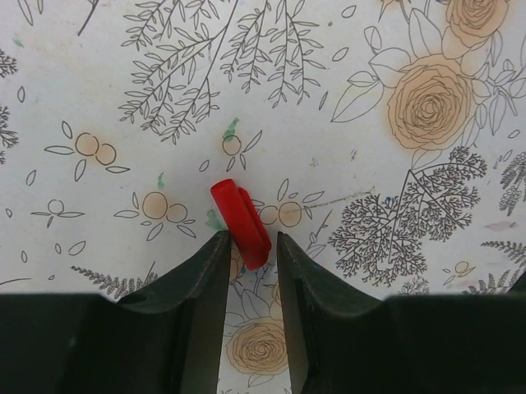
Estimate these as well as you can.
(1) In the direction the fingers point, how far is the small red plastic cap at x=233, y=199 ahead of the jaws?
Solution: 0.006 m
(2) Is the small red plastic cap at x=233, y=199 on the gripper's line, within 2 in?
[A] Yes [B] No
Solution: A
